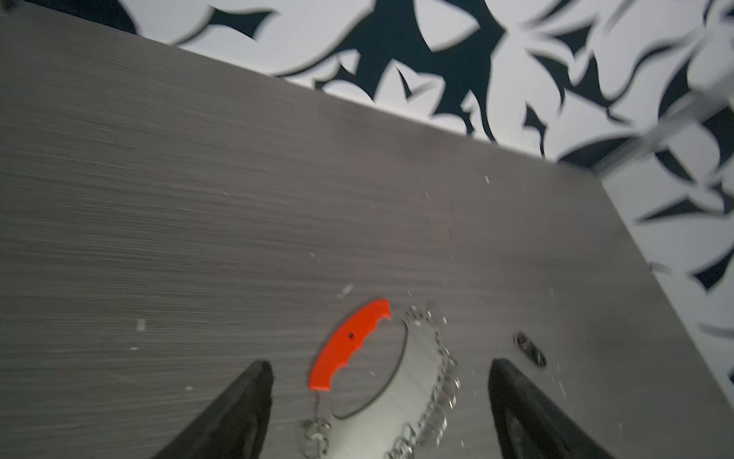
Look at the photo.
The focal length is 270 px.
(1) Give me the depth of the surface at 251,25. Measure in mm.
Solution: 423
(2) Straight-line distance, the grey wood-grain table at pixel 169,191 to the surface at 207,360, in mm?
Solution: 179
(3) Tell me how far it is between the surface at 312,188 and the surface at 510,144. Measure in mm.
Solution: 517
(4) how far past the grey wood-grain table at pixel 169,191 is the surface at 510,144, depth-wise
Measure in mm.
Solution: 328
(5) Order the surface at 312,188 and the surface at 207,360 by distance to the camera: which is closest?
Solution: surface at 207,360
